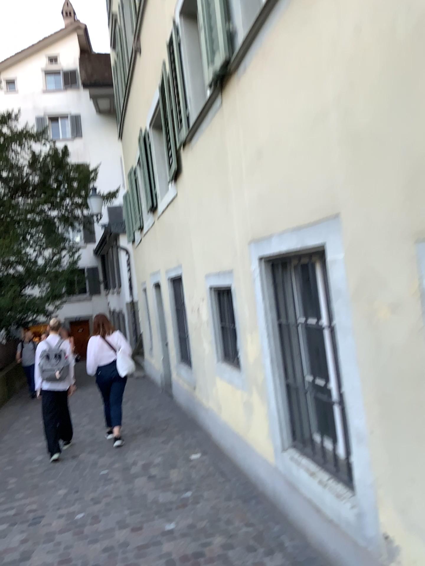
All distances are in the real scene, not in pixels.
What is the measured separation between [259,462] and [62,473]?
7.59 feet

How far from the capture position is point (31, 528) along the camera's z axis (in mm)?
3645

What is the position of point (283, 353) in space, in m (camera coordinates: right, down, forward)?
(0.51, 0.54, 3.32)

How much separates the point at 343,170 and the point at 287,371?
1.65 meters

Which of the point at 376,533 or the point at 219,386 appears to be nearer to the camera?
the point at 376,533

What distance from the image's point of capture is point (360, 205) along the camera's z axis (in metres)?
1.99

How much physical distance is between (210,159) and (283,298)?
1617 mm

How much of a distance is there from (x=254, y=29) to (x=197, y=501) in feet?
11.3

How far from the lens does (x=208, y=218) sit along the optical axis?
179 inches

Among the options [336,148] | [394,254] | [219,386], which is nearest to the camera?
[394,254]

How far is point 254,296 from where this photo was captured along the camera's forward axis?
3.47 metres

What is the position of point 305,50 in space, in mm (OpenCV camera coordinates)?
(462, -1112, 2309)

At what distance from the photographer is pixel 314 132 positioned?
231 cm

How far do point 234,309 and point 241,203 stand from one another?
96 centimetres

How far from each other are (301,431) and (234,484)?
117 cm

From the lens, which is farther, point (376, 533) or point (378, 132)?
point (376, 533)

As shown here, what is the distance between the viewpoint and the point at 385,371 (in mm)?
1944

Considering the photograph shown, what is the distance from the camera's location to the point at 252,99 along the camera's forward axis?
3.08m

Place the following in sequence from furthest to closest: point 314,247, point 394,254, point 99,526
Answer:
point 99,526, point 314,247, point 394,254

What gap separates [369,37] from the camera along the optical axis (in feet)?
5.90

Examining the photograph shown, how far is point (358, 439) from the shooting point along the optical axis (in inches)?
86.7

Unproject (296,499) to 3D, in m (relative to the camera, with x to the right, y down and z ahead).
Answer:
(0.56, 1.47, 3.10)

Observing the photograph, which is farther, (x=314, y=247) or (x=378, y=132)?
(x=314, y=247)
